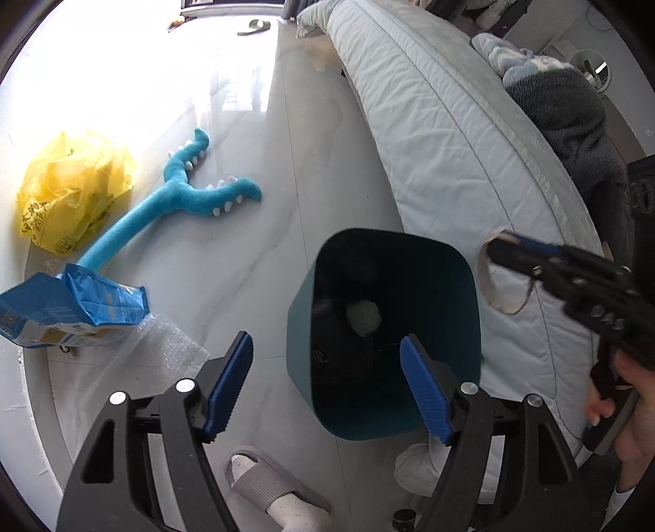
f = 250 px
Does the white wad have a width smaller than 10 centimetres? Yep.
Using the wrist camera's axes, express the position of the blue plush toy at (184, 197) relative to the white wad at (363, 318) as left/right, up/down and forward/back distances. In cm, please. left by 38.0; up by 25.5; back by 3.4
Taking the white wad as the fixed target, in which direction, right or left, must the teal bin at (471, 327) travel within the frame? left
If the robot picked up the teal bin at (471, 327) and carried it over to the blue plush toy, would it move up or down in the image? up
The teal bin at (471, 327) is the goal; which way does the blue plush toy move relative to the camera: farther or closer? closer
